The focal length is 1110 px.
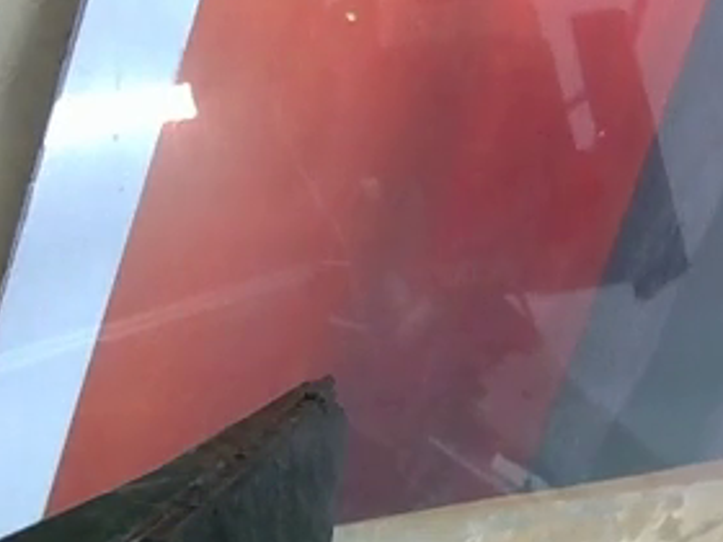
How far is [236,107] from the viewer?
199 mm

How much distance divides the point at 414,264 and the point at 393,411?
0.037m

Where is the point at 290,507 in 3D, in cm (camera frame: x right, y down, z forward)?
(-0.7, 2.6, 12.9)

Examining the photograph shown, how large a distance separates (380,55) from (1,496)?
98 millimetres

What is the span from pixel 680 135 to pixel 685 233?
3.2 cm

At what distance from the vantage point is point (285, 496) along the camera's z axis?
127mm

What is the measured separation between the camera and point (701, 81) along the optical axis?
0.272 m

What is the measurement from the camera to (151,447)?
21.8 centimetres

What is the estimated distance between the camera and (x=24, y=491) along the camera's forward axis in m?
0.205

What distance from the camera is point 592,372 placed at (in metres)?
0.298

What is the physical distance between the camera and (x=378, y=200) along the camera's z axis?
0.225 m

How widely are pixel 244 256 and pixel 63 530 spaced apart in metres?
0.113

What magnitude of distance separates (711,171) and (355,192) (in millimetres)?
118

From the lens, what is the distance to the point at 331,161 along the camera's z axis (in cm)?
21.5

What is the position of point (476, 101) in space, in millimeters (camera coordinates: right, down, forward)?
(24, -35, 229)

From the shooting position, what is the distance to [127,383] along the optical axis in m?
0.209

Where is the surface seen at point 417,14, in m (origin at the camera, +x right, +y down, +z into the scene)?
(0.011, -0.048, 0.211)

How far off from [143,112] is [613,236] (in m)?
0.132
